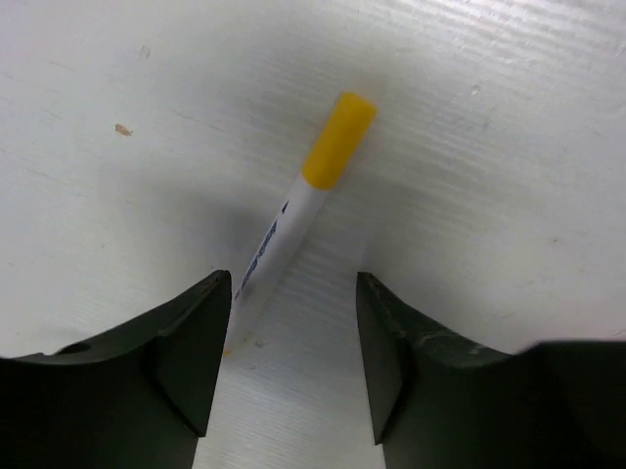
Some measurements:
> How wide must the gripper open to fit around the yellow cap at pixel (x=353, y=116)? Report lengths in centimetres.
1.3 cm
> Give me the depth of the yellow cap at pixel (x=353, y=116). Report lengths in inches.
4.8 in
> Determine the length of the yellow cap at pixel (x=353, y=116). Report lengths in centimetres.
3.4 cm
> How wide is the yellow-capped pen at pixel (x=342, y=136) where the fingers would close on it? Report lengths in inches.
0.5 in
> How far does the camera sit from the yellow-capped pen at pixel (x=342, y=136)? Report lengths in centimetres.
12.4 cm
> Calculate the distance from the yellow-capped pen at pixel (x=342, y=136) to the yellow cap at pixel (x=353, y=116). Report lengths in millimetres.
7 mm
